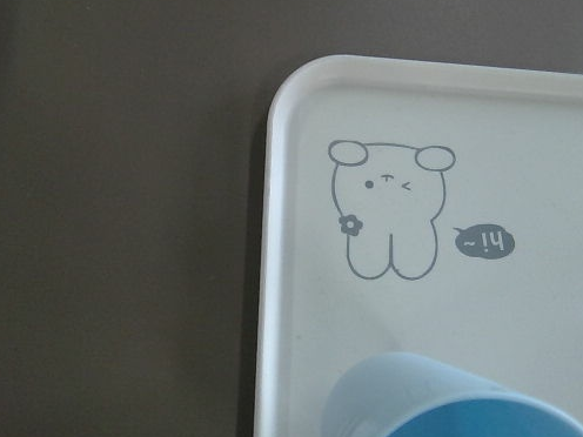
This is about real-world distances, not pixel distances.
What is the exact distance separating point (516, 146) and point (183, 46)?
0.540ft

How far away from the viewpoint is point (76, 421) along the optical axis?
226 millimetres

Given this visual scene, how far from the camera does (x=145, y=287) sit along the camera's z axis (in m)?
0.236

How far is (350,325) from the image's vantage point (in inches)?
9.56

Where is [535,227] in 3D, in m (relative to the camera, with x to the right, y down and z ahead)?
(0.115, 0.004, 0.259)

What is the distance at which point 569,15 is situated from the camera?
277 millimetres

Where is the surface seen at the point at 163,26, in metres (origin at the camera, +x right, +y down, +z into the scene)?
(-0.059, -0.089, 0.251)

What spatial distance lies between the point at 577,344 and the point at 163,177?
0.205 metres

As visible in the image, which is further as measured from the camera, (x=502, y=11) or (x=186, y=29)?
(x=502, y=11)

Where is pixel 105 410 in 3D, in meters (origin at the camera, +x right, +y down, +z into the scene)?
(-0.077, 0.080, 0.228)

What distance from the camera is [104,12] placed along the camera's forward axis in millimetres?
249

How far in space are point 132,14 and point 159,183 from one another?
80mm

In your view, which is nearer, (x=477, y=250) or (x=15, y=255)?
(x=15, y=255)

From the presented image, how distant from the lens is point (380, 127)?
0.839 feet

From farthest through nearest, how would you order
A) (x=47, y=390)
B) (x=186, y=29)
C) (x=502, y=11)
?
1. (x=502, y=11)
2. (x=186, y=29)
3. (x=47, y=390)

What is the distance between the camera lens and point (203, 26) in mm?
253

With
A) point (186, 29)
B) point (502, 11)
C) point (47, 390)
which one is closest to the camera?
point (47, 390)

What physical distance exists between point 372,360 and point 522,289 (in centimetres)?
7.9

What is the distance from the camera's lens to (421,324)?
9.71 inches

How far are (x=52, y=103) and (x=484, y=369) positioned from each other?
22.6 centimetres

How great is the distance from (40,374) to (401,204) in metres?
0.172

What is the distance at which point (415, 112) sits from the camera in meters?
0.259

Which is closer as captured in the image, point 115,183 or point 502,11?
point 115,183
